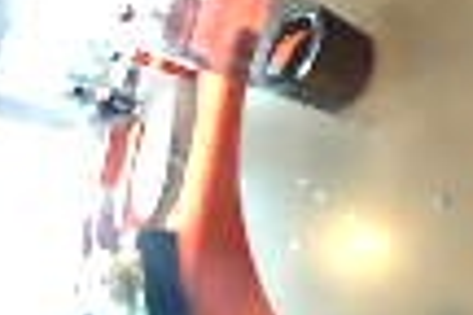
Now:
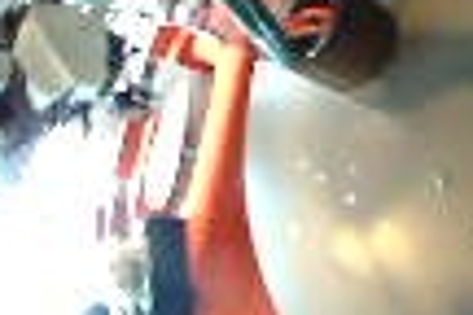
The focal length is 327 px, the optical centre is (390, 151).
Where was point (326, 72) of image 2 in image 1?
[310, 92]
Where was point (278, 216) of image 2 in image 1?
[272, 230]
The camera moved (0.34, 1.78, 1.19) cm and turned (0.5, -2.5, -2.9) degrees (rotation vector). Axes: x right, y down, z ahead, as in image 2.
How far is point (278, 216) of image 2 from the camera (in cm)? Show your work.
Same point in image 1: (272, 230)
Lens distortion: too large to triangulate
Depth by eye ~ 44.1 cm
